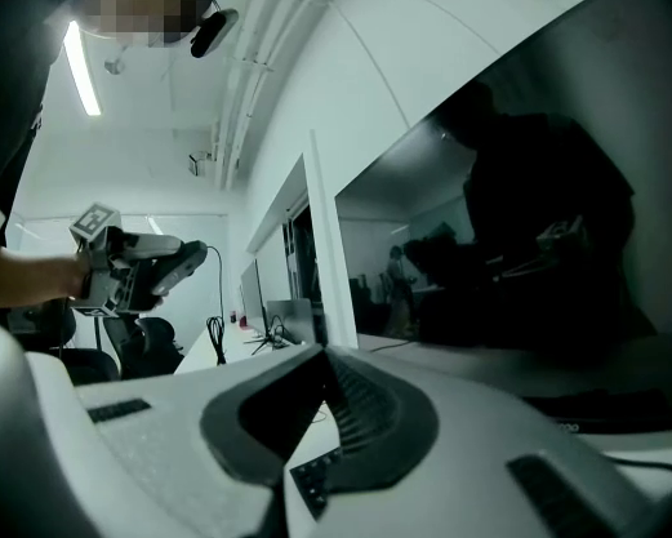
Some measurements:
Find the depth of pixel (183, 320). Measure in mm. Somewhere near 2117 millimeters.
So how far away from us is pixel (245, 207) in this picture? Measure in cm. The camera is 267.6 centimeters from pixel (245, 207).
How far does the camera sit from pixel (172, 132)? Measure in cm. About 204.8 centimeters from the camera.
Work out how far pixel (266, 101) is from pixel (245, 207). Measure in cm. The distance is about 153.5 centimeters.
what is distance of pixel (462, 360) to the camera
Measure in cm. Roughly 18.5 centimeters from the viewpoint.
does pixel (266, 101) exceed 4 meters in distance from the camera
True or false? false
